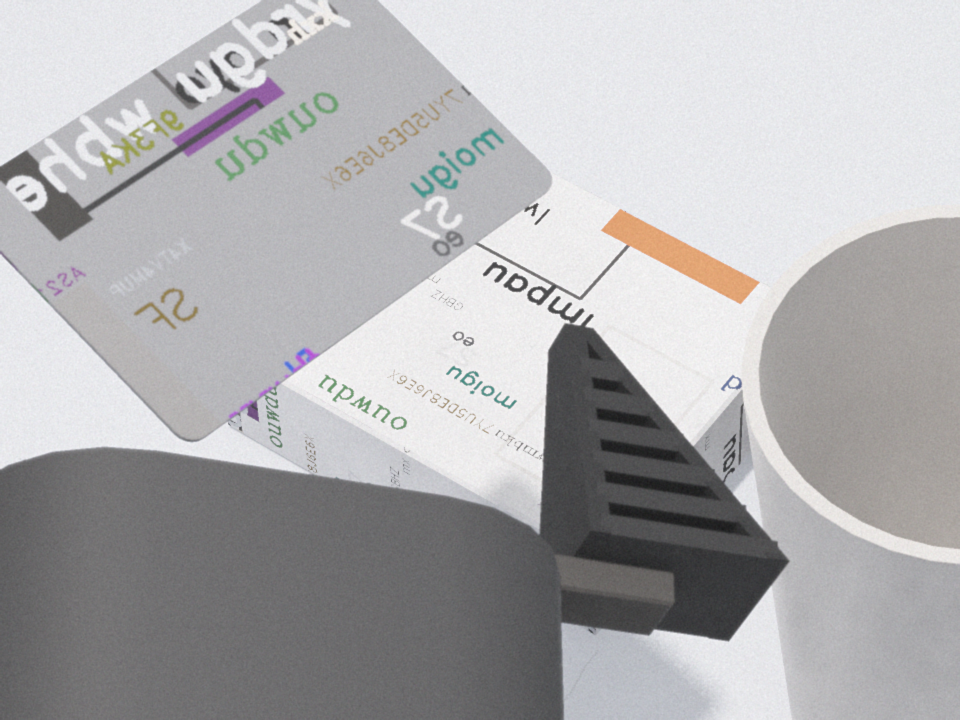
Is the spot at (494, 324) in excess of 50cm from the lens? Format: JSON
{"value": true}
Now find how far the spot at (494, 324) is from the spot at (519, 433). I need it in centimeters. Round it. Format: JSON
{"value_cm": 3}
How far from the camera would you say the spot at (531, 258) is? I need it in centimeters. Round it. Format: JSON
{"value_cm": 83}
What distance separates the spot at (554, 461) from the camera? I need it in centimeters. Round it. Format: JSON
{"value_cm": 62}
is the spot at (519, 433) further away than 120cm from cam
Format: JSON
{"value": false}
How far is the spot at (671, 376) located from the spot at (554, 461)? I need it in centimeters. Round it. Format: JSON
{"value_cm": 18}
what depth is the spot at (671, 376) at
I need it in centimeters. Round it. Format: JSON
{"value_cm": 81}
